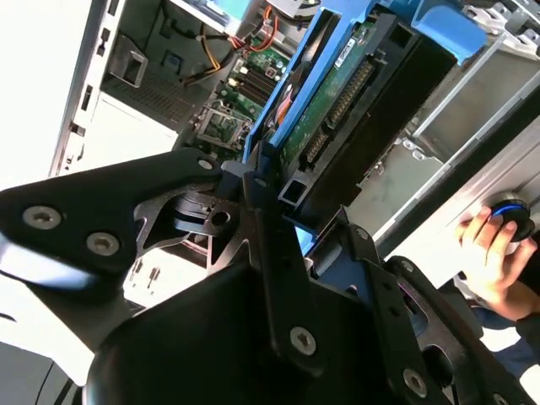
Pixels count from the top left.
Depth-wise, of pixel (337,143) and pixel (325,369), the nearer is pixel (325,369).
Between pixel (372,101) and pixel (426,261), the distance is 57.0 cm.
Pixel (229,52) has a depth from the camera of 40.9 cm.
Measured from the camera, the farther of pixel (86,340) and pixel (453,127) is pixel (453,127).
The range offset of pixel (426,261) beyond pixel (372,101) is 49.3 cm.
